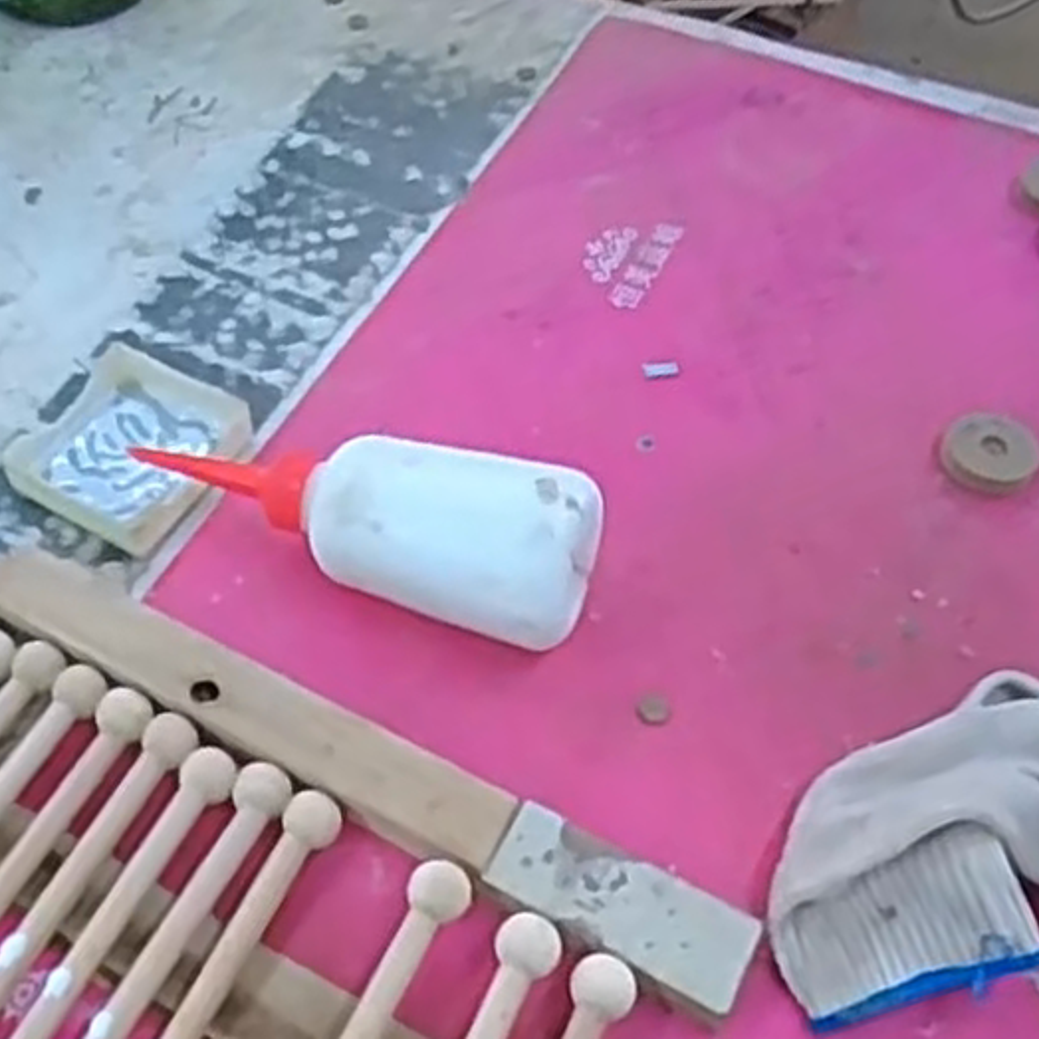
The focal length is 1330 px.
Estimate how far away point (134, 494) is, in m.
0.53
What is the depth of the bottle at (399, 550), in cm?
48.9
